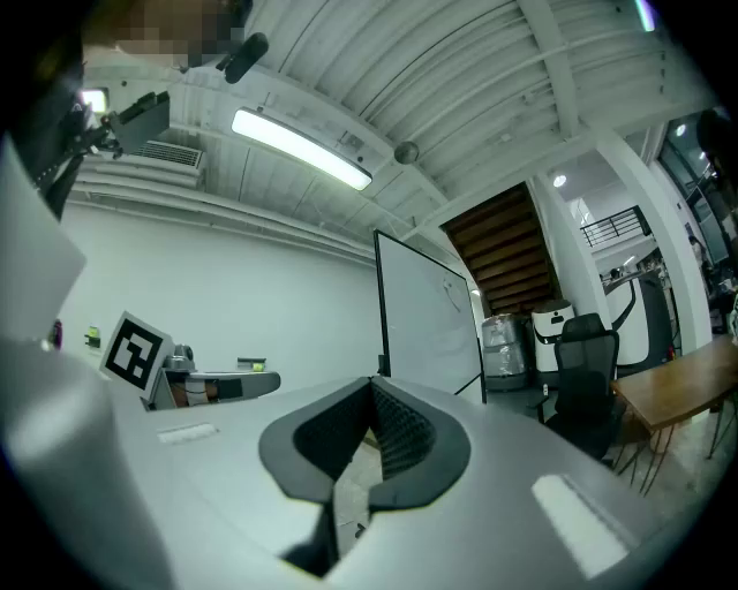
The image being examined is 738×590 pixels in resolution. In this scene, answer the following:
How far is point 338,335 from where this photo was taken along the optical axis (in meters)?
2.336

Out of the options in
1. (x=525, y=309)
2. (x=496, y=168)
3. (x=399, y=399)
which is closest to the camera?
(x=399, y=399)

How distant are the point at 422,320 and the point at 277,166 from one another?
76.93 inches

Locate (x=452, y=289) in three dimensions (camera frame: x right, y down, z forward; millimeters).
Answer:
(615, -24, 1230)

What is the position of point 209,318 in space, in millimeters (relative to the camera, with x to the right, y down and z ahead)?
(-1690, 270, 1437)

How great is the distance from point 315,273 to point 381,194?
1.381 m

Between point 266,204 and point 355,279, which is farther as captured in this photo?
point 355,279

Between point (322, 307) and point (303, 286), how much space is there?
0.376m

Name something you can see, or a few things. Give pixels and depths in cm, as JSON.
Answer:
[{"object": "whiteboard", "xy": [427, 311], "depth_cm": 90.4}]

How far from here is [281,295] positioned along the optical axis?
2035 mm

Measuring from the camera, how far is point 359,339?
252.0 cm

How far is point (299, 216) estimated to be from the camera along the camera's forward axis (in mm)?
2152

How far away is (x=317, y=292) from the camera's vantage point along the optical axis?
235.6 cm

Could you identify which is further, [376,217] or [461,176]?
[376,217]

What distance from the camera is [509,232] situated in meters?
1.968

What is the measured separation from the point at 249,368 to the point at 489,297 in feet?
11.697

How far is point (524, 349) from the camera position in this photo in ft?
5.703

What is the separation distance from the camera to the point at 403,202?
2054 mm
